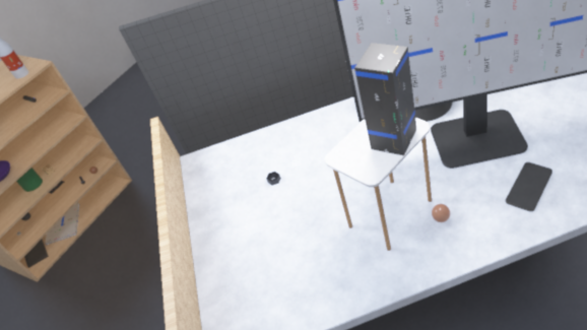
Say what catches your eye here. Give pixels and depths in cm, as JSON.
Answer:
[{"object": "phone", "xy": [529, 186], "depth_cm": 118.5}, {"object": "box", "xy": [387, 97], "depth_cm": 94.1}, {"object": "monitor", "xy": [485, 28], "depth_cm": 110.1}, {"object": "ball", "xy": [441, 212], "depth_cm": 116.1}]

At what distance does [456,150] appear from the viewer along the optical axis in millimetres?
1314

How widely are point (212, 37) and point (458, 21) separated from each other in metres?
0.71

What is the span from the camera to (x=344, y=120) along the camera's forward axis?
151.2 centimetres

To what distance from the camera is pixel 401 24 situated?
1.09 metres

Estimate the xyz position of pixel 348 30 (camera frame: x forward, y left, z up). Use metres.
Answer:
(1.093, -0.115, 0.280)

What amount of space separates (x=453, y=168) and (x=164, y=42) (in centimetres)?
84.5

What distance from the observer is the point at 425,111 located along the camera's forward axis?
140.0cm

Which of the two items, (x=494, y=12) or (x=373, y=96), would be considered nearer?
(x=373, y=96)

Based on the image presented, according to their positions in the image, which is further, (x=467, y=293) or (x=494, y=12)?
(x=467, y=293)

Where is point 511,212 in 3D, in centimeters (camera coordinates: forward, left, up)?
(115.9, -49.2, -10.9)

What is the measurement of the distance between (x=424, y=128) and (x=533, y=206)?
1.069 feet

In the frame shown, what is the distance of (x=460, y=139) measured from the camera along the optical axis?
1.34m

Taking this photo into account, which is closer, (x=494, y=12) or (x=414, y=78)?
(x=494, y=12)

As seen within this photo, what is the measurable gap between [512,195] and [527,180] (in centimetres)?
6.0

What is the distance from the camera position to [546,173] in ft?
3.93

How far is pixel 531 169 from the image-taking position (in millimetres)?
1217

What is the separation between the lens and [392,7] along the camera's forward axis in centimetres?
105.8
